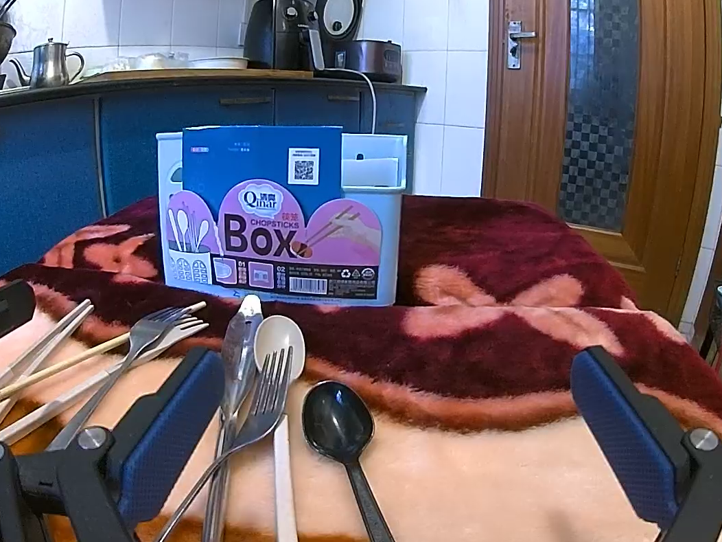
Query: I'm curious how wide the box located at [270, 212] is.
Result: 0.119 meters
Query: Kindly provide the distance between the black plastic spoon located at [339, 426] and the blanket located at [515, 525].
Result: 0.080 meters
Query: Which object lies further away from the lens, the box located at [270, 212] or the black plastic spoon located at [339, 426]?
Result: the box
